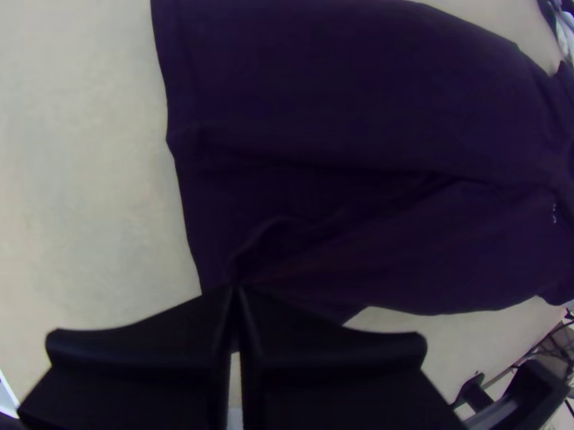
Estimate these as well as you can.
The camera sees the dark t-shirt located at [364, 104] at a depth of 16.6 centimetres.
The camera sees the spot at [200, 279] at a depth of 17.5 centimetres.
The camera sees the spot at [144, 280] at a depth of 17.0 centimetres.
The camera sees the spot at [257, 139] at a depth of 15.6 centimetres.
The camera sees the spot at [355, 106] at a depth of 16.4 centimetres.
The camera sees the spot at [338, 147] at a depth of 16.1 centimetres.
